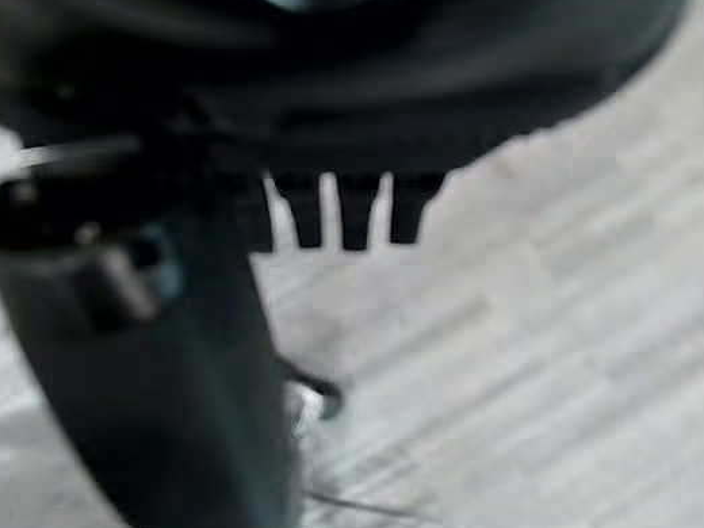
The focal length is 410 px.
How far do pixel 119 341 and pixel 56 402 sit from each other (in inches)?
0.52

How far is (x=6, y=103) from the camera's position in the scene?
4.9 centimetres

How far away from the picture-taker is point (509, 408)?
26.67 inches

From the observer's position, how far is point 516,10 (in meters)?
0.04

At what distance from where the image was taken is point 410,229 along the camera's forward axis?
0.476 ft

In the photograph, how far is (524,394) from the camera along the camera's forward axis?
0.68 m

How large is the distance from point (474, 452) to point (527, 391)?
13.3cm

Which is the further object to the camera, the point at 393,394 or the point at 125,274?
the point at 393,394

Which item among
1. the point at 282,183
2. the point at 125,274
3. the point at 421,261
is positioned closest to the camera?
the point at 125,274

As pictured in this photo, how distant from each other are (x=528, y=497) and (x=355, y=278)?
0.47m

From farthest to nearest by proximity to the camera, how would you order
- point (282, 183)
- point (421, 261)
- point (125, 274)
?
1. point (421, 261)
2. point (282, 183)
3. point (125, 274)

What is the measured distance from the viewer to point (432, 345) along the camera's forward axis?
0.67m

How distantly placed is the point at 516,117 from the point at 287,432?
61 mm

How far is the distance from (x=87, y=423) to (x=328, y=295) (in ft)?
2.00

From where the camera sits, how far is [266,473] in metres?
0.06

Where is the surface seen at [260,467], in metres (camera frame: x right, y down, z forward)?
(-0.014, 0.031, 0.063)

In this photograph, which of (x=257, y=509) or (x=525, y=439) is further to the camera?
(x=525, y=439)

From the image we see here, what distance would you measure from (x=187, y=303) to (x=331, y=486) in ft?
2.40

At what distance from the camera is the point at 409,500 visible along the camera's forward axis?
2.243 ft

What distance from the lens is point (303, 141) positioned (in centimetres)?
5.2

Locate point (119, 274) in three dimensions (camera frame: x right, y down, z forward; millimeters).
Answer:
(-26, 1, 45)

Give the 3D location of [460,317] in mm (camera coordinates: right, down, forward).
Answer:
(178, 87, 665)
